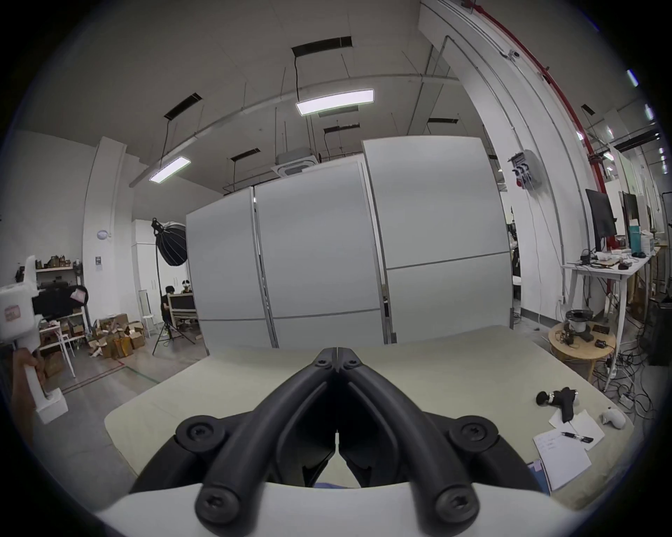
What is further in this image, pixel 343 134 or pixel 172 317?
pixel 343 134

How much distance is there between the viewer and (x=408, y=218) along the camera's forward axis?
1451mm

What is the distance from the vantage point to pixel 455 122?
17.292ft

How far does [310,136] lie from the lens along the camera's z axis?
606.4cm

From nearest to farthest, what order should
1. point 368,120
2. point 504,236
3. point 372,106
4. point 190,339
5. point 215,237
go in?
point 504,236
point 215,237
point 190,339
point 372,106
point 368,120

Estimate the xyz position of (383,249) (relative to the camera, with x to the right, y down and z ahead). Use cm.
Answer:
(36.9, -15.0, 149.2)

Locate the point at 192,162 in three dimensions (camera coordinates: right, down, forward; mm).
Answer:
(-5386, -4037, 5523)

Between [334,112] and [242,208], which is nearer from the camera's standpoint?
[242,208]

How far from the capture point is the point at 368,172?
1488 mm

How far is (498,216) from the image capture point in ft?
4.319

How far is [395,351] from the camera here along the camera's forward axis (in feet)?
3.353

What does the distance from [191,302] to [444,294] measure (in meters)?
4.146

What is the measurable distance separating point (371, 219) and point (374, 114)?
6.068m

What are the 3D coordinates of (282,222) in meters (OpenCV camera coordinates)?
(-0.453, -0.396, 1.625)

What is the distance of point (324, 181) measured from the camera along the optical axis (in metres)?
1.551

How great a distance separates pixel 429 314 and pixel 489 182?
1.302 metres

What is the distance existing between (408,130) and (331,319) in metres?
7.836

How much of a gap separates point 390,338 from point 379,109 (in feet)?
21.974

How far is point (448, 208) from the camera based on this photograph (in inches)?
54.86

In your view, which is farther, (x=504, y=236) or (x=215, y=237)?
(x=215, y=237)

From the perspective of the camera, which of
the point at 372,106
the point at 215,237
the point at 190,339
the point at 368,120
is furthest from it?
the point at 368,120

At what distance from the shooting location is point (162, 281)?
176.45 inches

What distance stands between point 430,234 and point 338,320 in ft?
3.270
